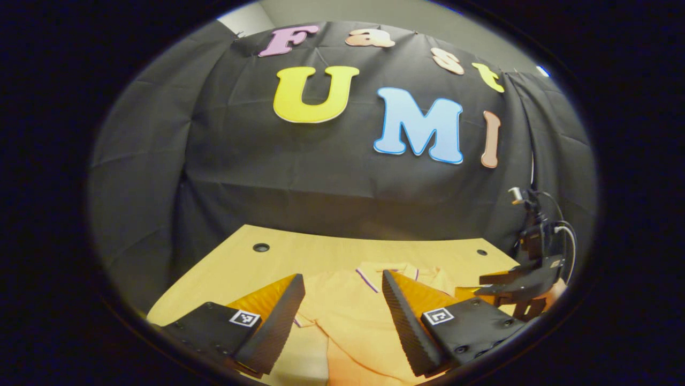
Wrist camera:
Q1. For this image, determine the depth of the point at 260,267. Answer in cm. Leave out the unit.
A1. 39.7

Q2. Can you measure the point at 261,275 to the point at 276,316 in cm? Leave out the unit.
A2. 37.3

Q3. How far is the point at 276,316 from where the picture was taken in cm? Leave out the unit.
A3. 7.1

